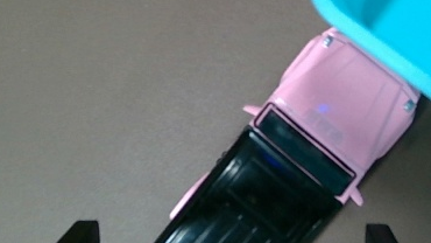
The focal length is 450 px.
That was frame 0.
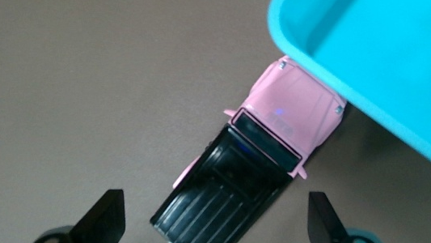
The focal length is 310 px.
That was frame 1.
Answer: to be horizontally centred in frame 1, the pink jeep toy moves left.
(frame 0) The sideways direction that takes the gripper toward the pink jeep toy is right.
